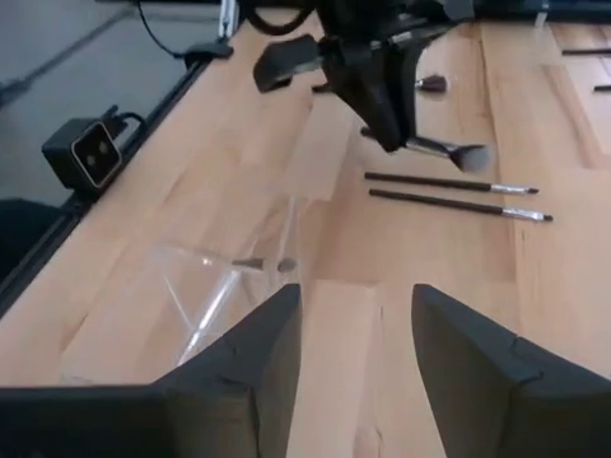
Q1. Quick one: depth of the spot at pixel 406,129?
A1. 32.1 centimeters

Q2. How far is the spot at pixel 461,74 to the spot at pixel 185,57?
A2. 34.3 centimeters

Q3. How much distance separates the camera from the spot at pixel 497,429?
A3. 6.5 centimeters

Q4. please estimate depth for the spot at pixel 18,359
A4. 25.9 centimeters

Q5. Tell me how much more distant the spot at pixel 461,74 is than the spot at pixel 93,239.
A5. 14.6 centimeters

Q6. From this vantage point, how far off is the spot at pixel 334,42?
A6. 29.0 centimeters

